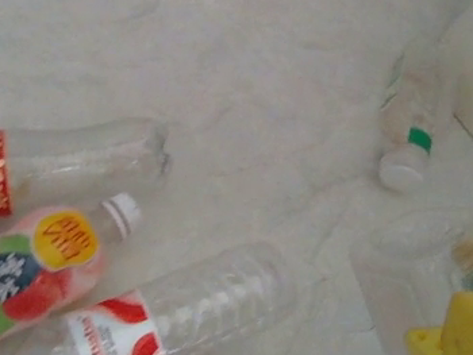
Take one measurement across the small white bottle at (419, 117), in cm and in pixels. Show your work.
Real size ≈ 6.0 cm
Opposite edges: (381, 106), (443, 125)
Size in the image = √((443 − 381)² + (125 − 106)²) = 65 px
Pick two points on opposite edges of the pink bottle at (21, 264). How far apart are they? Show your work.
Real size ≈ 5.7 cm
Opposite edges: (2, 234), (52, 311)
Size in the image = √((52 − 2)² + (311 − 234)²) = 92 px
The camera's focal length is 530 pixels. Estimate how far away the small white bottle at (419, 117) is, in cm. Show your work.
Depth = focal length × real size / size in the image = 530 × 6.0 / 65 = 48.9 cm
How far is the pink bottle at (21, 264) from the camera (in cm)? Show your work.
Depth = focal length × real size / size in the image = 530 × 5.7 / 92 = 32.8 cm
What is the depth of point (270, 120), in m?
0.506
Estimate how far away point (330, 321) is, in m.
0.424
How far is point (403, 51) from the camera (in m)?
0.554
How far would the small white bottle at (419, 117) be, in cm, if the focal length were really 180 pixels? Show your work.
Depth = focal length × real size / size in the image = 180 × 6.0 / 65 = 16.6 cm
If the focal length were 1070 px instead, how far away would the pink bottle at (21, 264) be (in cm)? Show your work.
Depth = focal length × real size / size in the image = 1070 × 5.7 / 92 = 66.3 cm
